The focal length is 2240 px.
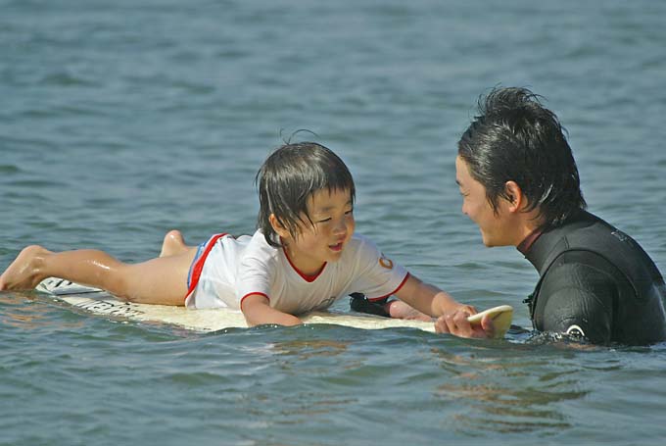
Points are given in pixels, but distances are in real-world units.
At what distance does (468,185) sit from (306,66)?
21886mm

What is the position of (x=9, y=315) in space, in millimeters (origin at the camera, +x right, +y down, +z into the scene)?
(-1704, 485, 11805)

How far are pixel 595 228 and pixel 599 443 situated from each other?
155 centimetres

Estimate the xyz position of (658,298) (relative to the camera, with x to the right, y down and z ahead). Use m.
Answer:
(1.42, 0.33, 9.76)

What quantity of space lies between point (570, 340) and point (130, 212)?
9.20 meters

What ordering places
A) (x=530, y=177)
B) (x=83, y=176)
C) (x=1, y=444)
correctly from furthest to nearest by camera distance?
(x=83, y=176) → (x=530, y=177) → (x=1, y=444)

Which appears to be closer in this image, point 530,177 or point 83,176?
point 530,177

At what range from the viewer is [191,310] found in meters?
11.8

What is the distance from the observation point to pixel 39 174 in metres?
20.6

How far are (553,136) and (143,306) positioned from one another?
308 cm

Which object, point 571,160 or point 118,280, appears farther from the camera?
point 118,280

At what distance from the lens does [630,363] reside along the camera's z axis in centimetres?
974

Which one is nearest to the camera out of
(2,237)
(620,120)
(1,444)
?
(1,444)

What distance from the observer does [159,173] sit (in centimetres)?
2122

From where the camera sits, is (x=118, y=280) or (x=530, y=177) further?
(x=118, y=280)

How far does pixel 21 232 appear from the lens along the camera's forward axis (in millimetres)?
16359

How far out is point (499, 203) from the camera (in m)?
9.98

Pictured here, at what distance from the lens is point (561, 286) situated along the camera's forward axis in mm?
9328

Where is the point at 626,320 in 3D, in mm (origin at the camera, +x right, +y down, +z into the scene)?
(1268, 419, 9695)

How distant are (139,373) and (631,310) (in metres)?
2.14

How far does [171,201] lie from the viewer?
19.2 metres

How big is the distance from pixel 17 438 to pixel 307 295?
312cm

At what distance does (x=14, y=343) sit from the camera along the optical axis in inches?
422
